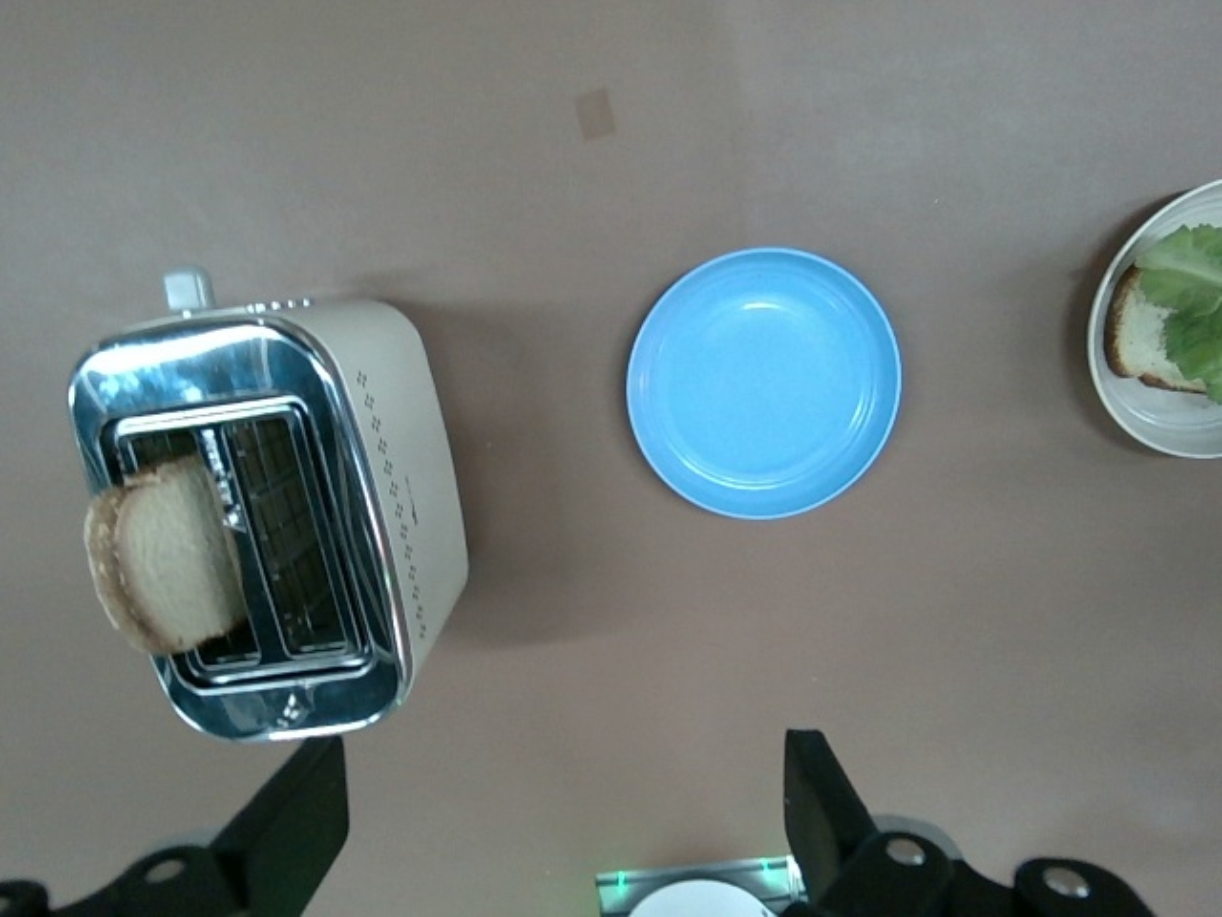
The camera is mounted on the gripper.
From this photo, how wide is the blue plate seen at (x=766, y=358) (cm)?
19.7 cm
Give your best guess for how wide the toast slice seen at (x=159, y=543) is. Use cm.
7.3 cm
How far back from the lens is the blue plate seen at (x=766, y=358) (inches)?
21.5 in
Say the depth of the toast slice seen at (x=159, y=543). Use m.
0.383 m
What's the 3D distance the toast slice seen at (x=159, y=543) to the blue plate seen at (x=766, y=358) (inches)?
15.9 in
